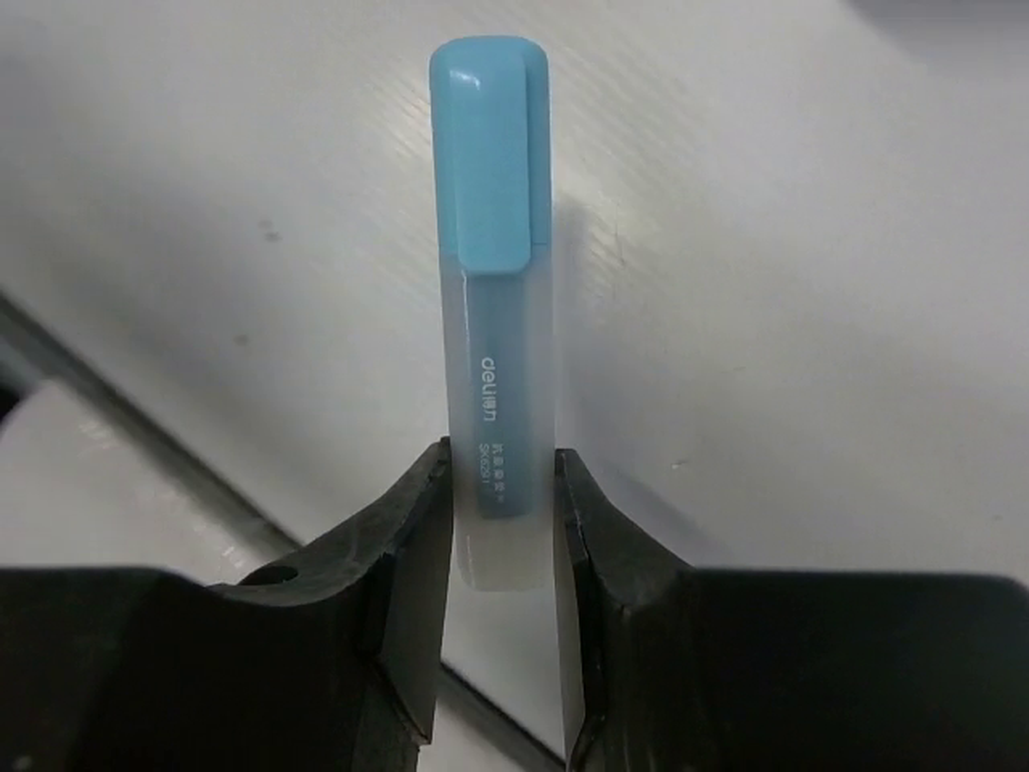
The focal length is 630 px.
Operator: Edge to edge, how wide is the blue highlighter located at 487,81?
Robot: Maybe 2.4 cm.
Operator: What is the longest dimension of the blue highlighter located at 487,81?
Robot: I'd put the blue highlighter located at 487,81 at 12.3 cm.
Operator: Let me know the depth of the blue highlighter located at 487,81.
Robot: 12.6 cm or so.
